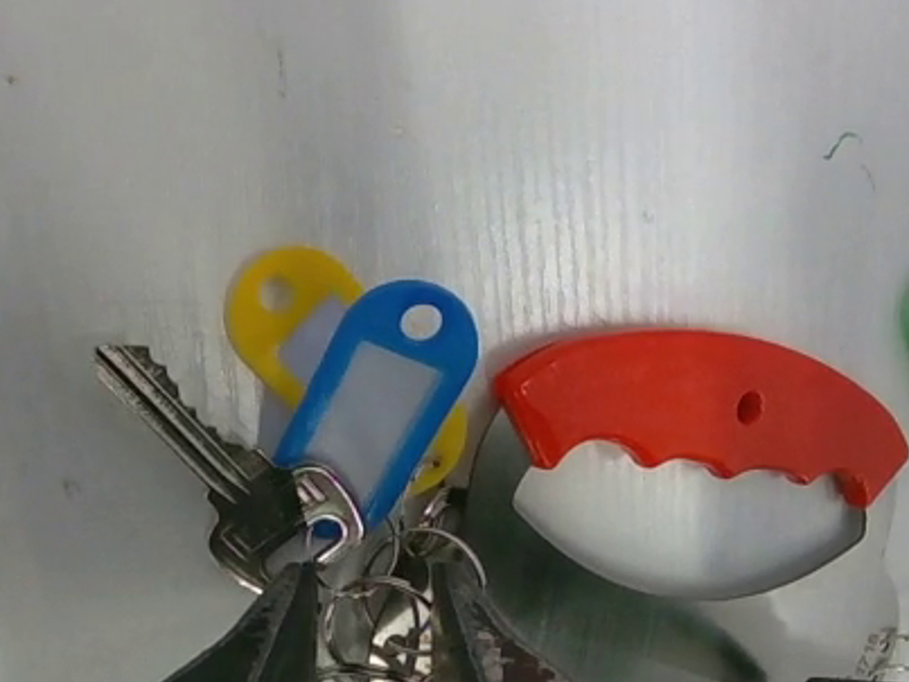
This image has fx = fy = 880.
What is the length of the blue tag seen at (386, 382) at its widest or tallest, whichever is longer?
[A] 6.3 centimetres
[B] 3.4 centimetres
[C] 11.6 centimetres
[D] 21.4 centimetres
[B]
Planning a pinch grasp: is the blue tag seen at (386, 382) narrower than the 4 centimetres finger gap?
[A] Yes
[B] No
[A]
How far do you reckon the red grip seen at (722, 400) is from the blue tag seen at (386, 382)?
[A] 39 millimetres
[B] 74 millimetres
[B]
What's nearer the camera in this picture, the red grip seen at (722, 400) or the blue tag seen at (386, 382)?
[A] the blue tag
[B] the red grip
[A]
